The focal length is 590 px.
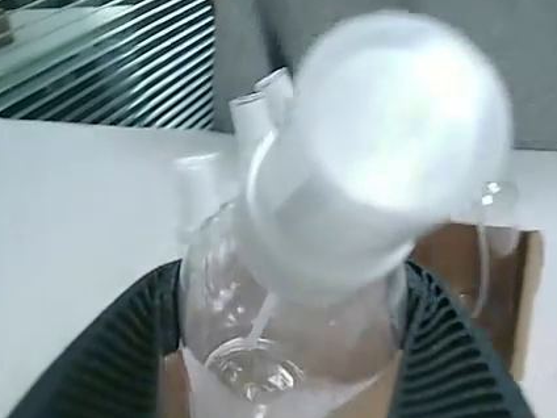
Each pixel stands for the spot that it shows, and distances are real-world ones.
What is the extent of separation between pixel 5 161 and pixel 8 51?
386mm

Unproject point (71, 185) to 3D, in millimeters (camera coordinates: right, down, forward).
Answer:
(-196, -22, 567)

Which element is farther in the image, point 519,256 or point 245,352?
point 519,256

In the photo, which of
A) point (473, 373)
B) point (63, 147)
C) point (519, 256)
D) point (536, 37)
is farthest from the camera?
point (63, 147)

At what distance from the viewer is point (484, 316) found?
34.3cm

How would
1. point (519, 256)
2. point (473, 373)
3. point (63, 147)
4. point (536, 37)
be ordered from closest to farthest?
1. point (473, 373)
2. point (519, 256)
3. point (536, 37)
4. point (63, 147)

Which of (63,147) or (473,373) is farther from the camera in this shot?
(63,147)

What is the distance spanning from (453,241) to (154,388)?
11.07 inches

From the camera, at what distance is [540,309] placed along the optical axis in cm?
36.1

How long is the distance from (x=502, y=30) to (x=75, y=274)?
0.38 metres

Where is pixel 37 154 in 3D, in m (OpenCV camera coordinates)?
(-0.255, -0.058, 0.634)

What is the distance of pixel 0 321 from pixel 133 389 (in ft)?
1.19

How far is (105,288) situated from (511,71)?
1.169 feet

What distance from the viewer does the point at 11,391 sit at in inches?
14.11

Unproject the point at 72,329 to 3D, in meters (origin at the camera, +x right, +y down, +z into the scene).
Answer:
(-0.134, 0.078, 0.396)

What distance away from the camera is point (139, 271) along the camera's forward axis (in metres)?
0.44

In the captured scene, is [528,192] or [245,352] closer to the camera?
[245,352]

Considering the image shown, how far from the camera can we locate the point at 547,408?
0.30 m

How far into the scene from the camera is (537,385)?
0.32m

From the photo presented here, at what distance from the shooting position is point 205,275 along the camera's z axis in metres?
0.12

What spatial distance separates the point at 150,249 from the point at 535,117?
33.1 cm

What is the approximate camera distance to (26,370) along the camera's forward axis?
371mm

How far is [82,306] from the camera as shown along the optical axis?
0.41 meters
